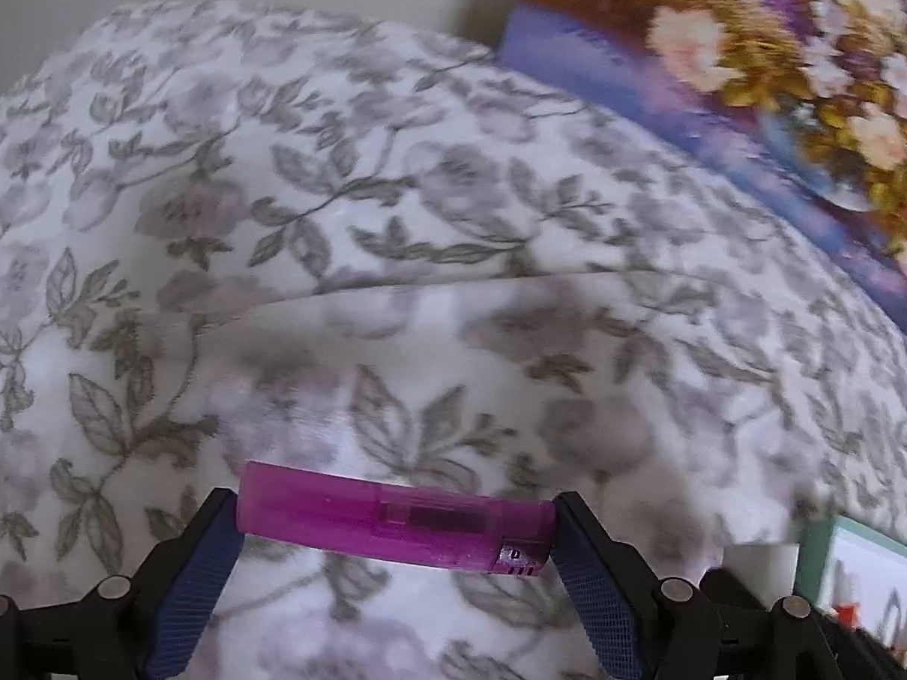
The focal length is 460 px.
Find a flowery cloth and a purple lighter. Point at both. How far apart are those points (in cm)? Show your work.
Flowery cloth: pixel (230, 234), depth ~ 24.2 cm
Purple lighter: pixel (367, 519), depth ~ 9.9 cm
Difference in the image plane ~ 13.9 cm
Depth difference = 24.2 - 9.9 = 14.3 cm
Straight-line distance = sqrt(difference in the image plane**2 + depth difference**2) = sqrt(13.9**2 + 14.3**2) = 19.9 cm
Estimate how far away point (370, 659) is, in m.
0.170
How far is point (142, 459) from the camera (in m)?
0.192
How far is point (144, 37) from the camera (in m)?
0.333
